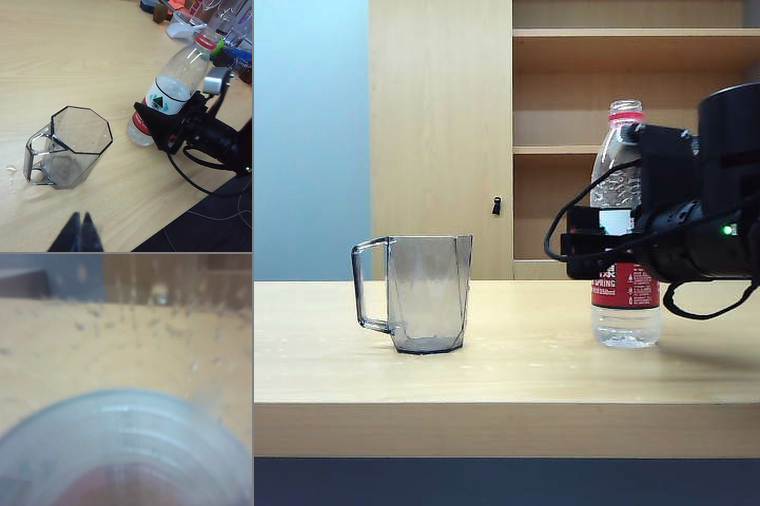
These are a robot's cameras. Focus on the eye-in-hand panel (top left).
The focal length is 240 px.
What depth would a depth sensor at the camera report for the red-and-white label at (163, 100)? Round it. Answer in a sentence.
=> Its depth is about 38 centimeters.
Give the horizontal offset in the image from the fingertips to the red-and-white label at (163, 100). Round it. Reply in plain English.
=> 10 centimeters to the right to line up with the red-and-white label at (163, 100).
